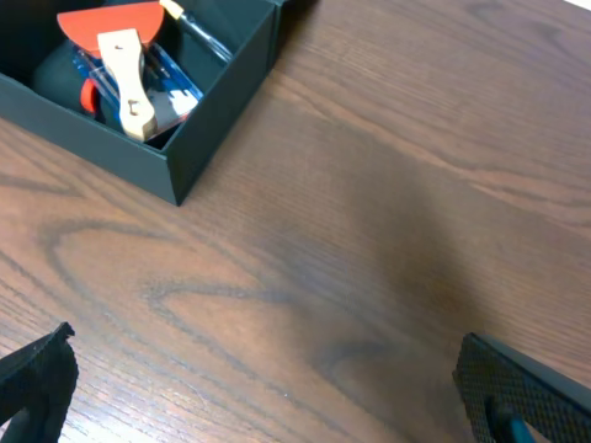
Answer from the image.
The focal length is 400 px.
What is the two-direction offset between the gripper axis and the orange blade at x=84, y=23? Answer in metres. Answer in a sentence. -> To center the orange blade at x=84, y=23 on the tool axis, the gripper moves 0.156 m to the left and 0.083 m up.
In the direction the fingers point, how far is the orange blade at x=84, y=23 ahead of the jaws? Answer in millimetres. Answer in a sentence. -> The approach-axis offset between the TCP and the orange blade at x=84, y=23 is 310 mm.
